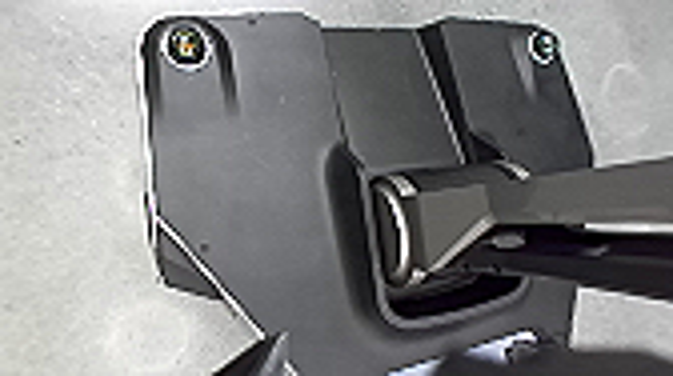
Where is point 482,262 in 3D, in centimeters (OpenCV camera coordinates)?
(12.9, 6.6, 32.1)

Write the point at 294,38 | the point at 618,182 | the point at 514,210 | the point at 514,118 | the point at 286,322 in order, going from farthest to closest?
the point at 514,118 > the point at 294,38 > the point at 286,322 > the point at 514,210 > the point at 618,182

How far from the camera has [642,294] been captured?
0.208 m

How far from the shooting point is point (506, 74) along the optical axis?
1.854ft

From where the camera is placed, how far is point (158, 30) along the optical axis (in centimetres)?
42.0

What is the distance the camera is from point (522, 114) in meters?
0.555

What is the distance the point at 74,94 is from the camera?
0.655m

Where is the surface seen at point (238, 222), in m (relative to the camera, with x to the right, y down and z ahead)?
(-0.108, 0.038, 0.402)

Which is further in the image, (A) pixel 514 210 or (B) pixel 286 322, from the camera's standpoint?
(B) pixel 286 322

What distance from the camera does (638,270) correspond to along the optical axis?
0.209 meters

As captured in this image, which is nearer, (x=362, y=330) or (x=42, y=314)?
(x=362, y=330)

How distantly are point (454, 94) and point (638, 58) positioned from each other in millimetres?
955

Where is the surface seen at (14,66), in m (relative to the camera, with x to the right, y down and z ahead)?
(-0.561, -0.213, 0.631)

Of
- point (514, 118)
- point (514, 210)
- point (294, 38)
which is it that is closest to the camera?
point (514, 210)

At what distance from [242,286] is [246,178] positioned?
4.71 inches

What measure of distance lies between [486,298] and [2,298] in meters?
0.742

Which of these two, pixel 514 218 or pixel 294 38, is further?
pixel 294 38

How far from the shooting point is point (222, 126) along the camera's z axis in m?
0.424

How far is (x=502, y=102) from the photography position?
1.806 ft

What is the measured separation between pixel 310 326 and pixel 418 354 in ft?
0.438

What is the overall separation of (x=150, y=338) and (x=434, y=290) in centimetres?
52.1

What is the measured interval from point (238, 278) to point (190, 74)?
9.52 inches

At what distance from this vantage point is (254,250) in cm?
39.9
